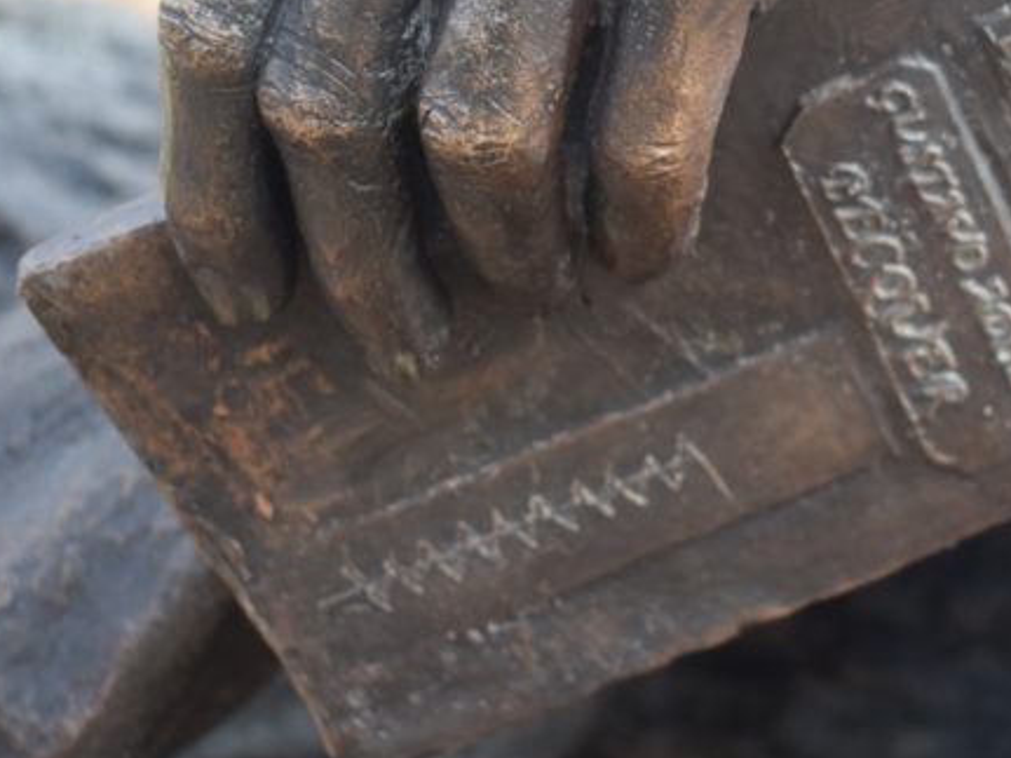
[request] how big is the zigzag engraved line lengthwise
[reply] Somewhere around 6.7 cm.
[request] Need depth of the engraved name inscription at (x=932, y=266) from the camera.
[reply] About 60.4 cm from the camera.
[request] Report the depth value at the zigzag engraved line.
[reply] Roughly 62.2 cm.
